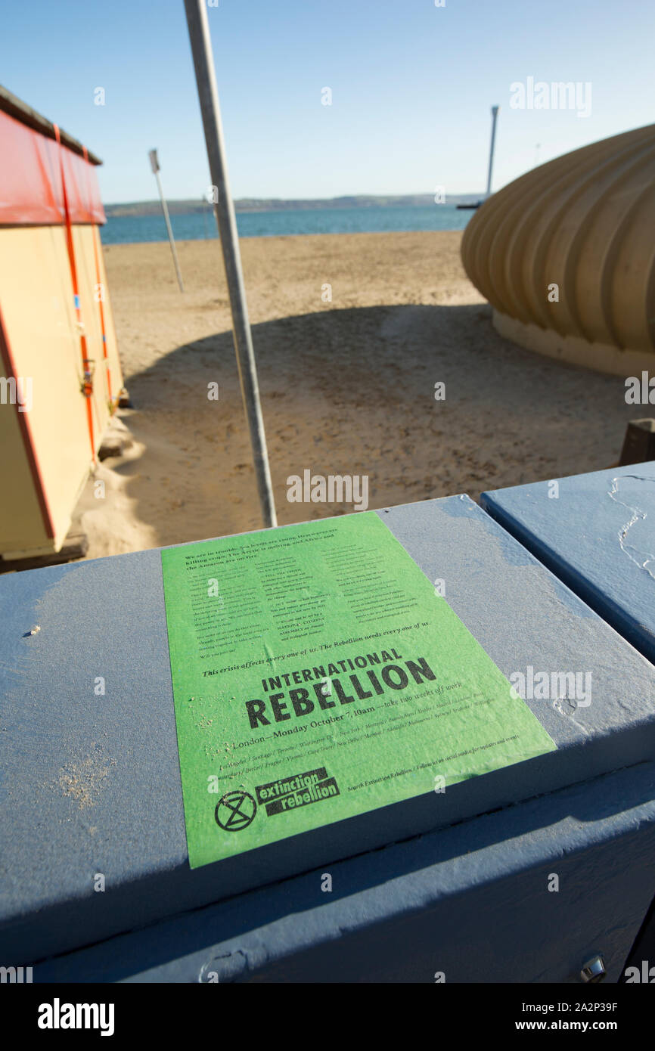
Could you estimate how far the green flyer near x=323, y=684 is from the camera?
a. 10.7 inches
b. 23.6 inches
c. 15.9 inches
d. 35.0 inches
c

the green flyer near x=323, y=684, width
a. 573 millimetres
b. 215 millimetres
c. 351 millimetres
b

